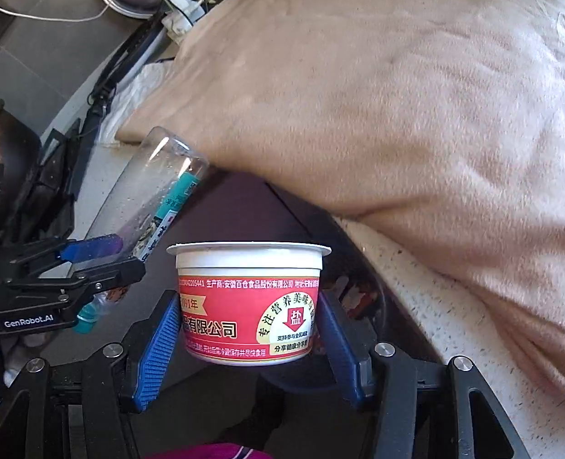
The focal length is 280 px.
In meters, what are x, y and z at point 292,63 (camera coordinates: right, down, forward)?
(0.014, -0.163, 0.244)

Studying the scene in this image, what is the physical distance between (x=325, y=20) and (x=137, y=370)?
0.355 m

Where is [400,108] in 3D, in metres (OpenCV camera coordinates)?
(0.080, -0.079, 0.164)

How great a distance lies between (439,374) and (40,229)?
0.575 m

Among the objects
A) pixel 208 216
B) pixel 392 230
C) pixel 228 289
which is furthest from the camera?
pixel 208 216

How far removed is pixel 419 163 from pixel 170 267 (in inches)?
14.42

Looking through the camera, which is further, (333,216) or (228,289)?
(333,216)

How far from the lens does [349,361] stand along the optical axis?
73 mm

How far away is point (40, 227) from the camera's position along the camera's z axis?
0.372 meters

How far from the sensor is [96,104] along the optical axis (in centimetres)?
40.1

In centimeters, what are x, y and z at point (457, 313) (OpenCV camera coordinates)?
(10.2, 4.8, 13.5)

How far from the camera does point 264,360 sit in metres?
0.092

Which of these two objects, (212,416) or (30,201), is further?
(212,416)

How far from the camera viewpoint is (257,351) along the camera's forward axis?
0.300ft

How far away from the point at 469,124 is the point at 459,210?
0.060 meters

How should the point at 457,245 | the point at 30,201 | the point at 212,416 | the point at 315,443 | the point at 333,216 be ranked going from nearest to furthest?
the point at 457,245 → the point at 333,216 → the point at 30,201 → the point at 315,443 → the point at 212,416

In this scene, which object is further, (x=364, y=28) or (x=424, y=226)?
(x=364, y=28)

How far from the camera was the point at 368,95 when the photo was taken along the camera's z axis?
181mm

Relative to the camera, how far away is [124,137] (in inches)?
12.31

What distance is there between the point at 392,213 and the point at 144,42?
0.513 m

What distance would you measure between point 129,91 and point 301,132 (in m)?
0.406

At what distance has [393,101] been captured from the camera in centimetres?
16.8

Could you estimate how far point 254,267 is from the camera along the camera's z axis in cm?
9.3
